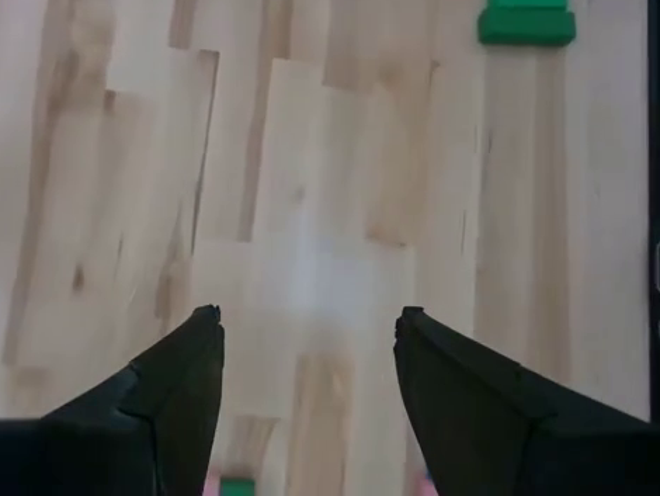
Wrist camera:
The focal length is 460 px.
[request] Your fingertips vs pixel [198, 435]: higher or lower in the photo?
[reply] higher
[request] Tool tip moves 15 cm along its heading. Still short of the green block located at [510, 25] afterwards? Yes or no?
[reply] yes
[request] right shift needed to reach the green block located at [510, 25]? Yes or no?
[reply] yes
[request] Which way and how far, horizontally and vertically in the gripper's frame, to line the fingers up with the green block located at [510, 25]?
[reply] right 18.6 cm, up 10.0 cm
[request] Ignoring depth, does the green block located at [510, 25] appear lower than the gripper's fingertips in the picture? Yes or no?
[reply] no
